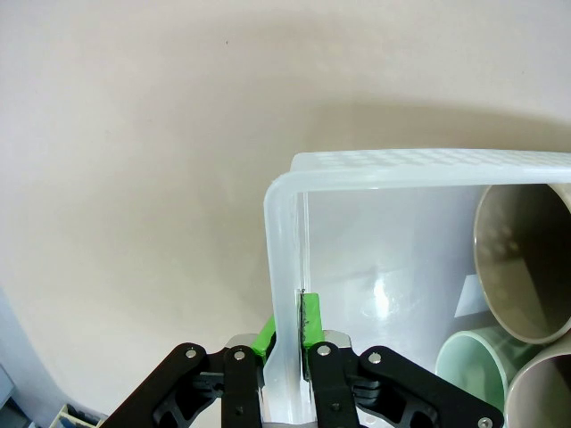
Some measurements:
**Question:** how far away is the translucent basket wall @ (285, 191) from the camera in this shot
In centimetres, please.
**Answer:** 9.7 centimetres

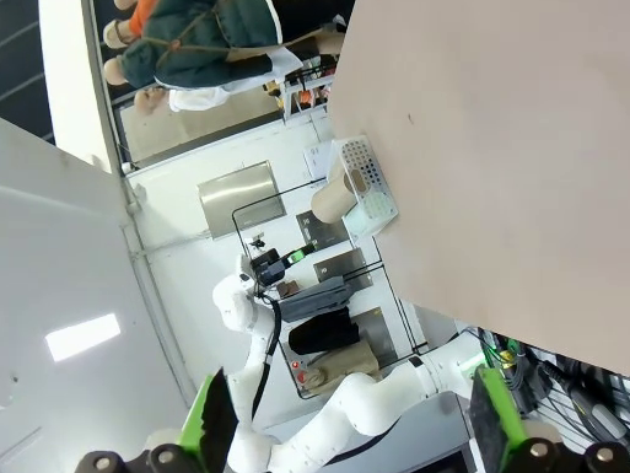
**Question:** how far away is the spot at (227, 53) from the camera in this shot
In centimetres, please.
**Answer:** 194.5 centimetres

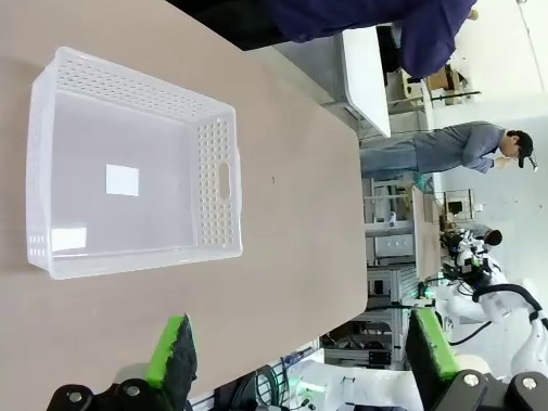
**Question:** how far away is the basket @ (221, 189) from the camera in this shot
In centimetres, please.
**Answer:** 54.2 centimetres

